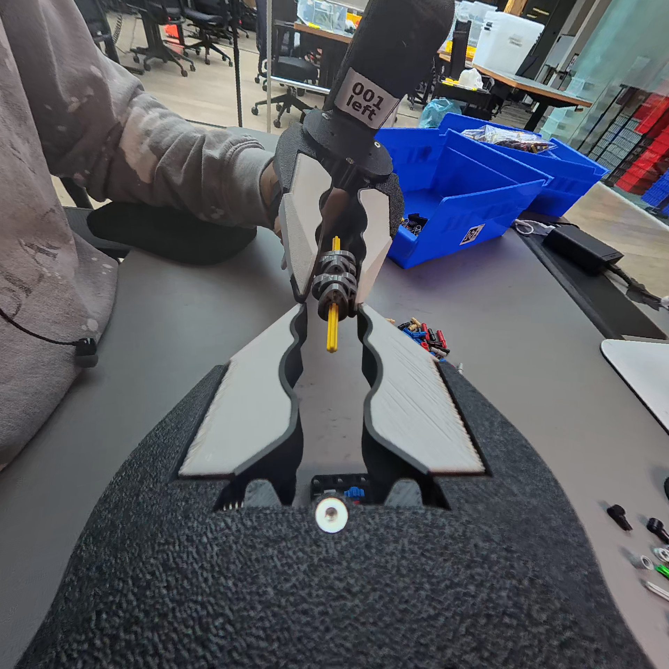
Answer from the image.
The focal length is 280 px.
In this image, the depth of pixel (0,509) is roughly 15 cm.
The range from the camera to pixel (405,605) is 4 cm.
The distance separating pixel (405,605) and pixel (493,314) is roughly 37 cm.
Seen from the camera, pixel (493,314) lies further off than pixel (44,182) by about 14 cm.
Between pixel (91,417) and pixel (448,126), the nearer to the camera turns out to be pixel (91,417).
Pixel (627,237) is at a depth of 266 cm.
